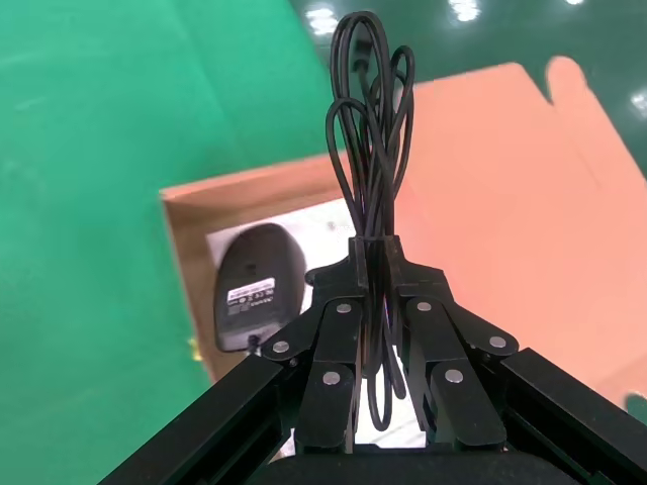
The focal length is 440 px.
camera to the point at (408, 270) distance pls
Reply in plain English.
I'd estimate 5.2 inches.
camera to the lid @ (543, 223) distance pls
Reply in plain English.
I'd estimate 15.7 inches.
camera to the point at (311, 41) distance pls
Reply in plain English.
I'd estimate 18.9 inches.
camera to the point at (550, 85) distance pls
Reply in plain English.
I'd estimate 18.9 inches.
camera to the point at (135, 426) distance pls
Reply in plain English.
I'd estimate 11.4 inches.
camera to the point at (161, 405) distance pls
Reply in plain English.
I'd estimate 11.8 inches.
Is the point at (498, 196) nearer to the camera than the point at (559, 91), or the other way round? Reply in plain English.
The point at (498, 196) is in front.
